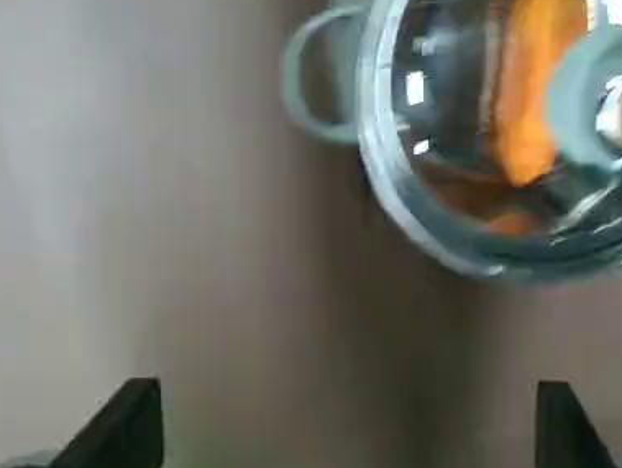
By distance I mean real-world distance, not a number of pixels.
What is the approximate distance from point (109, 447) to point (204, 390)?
0.45 meters

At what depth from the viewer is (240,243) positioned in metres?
0.50

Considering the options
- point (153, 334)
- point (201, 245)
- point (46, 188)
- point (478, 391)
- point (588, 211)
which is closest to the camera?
point (588, 211)

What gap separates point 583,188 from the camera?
0.39 metres

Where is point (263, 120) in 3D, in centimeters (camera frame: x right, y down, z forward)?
(-3.3, -8.1, 45.7)

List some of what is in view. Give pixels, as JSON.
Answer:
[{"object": "glass lid", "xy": [573, 43]}]

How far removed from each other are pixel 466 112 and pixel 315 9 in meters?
0.13

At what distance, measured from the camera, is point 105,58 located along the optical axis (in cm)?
42.9

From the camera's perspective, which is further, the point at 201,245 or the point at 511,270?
the point at 201,245

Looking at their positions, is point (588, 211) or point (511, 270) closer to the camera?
point (511, 270)

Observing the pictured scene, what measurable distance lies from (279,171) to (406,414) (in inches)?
10.57

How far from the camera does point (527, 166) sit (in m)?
0.40

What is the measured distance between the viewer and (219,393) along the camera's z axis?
56.4cm

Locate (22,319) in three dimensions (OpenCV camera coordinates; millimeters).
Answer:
(-216, 63, 514)

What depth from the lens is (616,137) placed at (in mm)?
279

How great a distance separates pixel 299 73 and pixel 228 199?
10.9 cm

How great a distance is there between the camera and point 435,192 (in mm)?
351

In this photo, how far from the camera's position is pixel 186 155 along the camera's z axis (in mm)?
464
